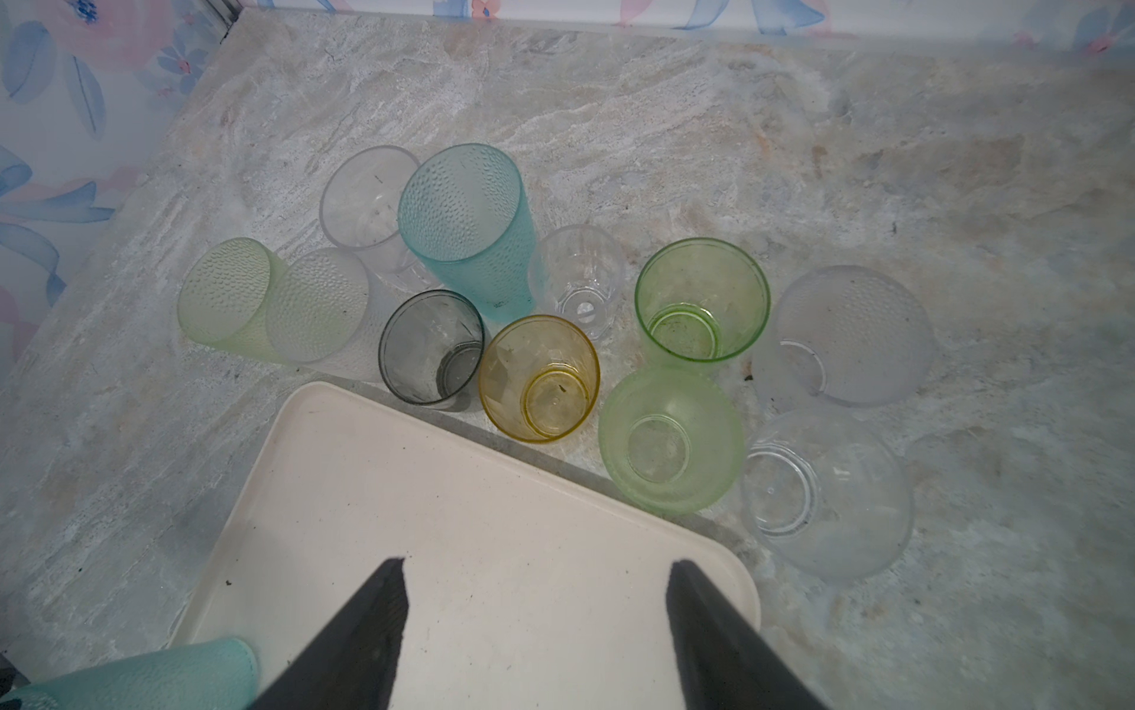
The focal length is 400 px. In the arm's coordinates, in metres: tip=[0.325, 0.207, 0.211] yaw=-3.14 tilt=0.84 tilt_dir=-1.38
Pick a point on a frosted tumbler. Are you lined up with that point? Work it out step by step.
Frosted tumbler: at (463, 208)
Going straight down, the gripper lands at: (589, 535)
Offset right in the image ≈ -0.060 m
Offset up in the image ≈ 0.175 m
Image right, in the arm's axes = (cos(yaw), sin(yaw)) = (cos(-3.14), sin(-3.14)) = (-1.000, -0.002)
Image up, in the arm's axes = (-sin(yaw), cos(yaw)) = (0.002, -1.000)
Move = offset right × image right + offset up × image up = -0.060 × (-1.000, -0.002) + 0.175 × (0.002, -1.000) = (0.060, -0.175) m
New position = tip + move = (0.325, 0.207) + (0.060, -0.175) = (0.385, 0.032) m
Distance to move = √(0.060² + (-0.175)²) = 0.185 m
Lined up (within 0.02 m)? 0.185 ≥ 0.02, so no
